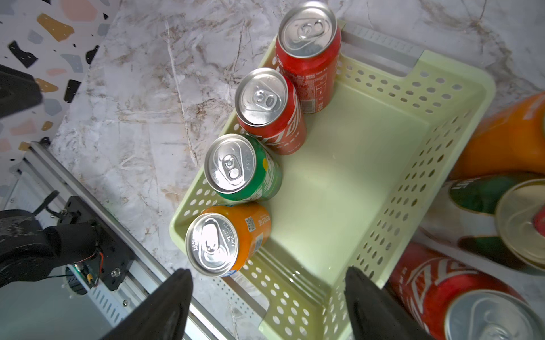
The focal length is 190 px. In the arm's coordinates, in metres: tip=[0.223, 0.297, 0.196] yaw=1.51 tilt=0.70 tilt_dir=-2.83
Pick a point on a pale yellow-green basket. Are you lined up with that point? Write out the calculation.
Pale yellow-green basket: at (339, 176)
Going straight down, the gripper lands at: (308, 232)
Error right in the picture ≈ 0.045 m
Error up in the picture ≈ 0.071 m
Picture right, in the arm's axes = (cos(yaw), sin(yaw)) = (cos(1.51), sin(1.51)) = (0.061, 0.998)
Picture up, in the arm's axes = (-sin(yaw), cos(yaw)) = (-0.998, 0.061)
Move = error right * picture right + error up * picture up = 0.045 * (0.061, 0.998) + 0.071 * (-0.998, 0.061) = (-0.068, 0.049) m
Goal = tip + move = (0.223, 0.297) + (-0.068, 0.049) = (0.155, 0.346) m
Distance to move = sqrt((-0.068)^2 + 0.049^2) = 0.084 m
Lined up (within 0.02 m)? 0.084 >= 0.02, so no
